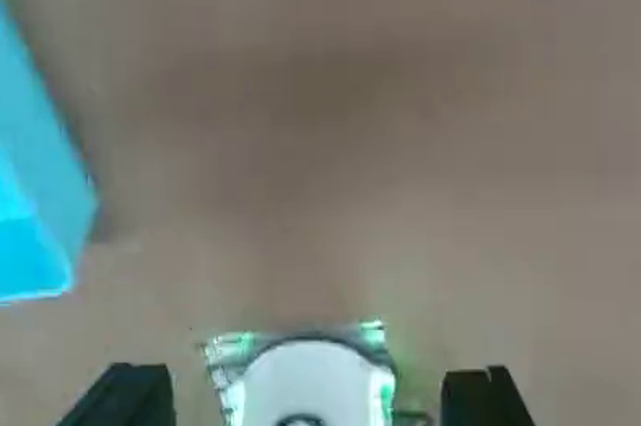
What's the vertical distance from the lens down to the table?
About 463 mm

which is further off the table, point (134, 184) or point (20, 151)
Point (20, 151)

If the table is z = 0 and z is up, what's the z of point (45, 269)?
About 75 mm

